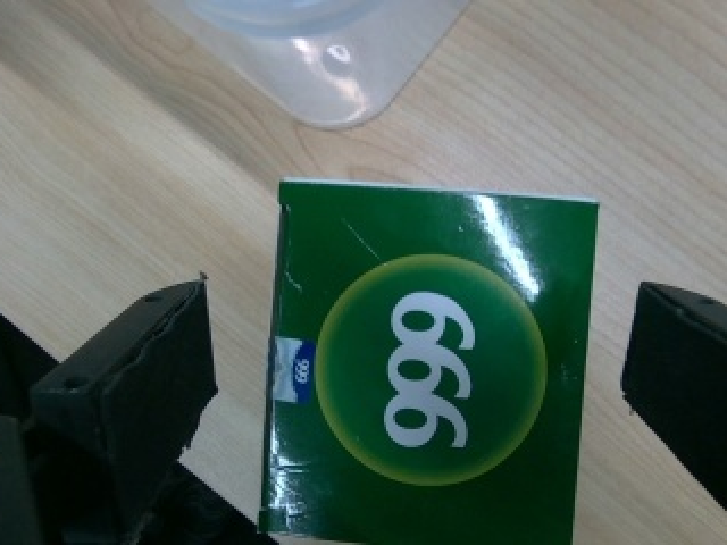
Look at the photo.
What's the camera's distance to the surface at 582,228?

0.111 metres

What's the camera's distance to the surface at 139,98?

0.198 metres

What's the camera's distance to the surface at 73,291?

0.200 metres

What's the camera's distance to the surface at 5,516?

0.048 metres

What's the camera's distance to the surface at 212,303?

0.197 metres

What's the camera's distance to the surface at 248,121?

0.196 metres

